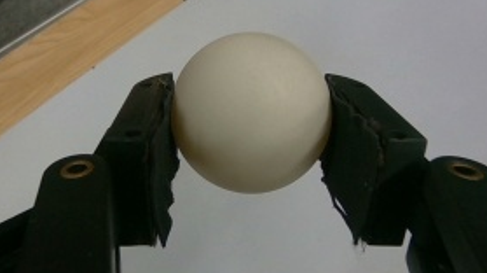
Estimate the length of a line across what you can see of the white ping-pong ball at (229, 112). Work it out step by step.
Real size ≈ 3.9 cm
Endpoints: (171, 112), (330, 112)
Apparent size = 330 − 171 = 159 px
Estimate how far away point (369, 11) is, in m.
0.370
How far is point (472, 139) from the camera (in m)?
0.298
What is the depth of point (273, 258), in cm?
26.1
